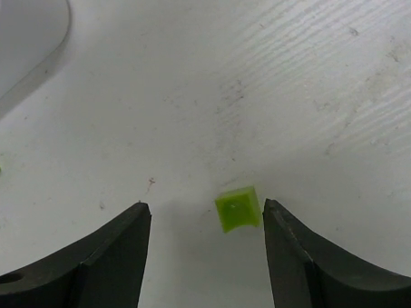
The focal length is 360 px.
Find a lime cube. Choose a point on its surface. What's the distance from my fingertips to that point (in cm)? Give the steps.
Where the fingertips would meet: pixel (205, 208), depth ≈ 14.9 cm
Lime cube: pixel (239, 209), depth ≈ 16.6 cm
Forward = object depth − fingertip depth = 16.6 − 14.9 = 1.7 cm
Right of the fingertips ≈ 1.5 cm
Down from the fingertips ≈ 0.2 cm
Distance = √(forward² + right² + down²) = √(1.7² + 1.5² + 0.2²) = 2.3 cm
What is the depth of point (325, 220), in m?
0.159
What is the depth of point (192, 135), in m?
0.169
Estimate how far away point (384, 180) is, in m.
0.149
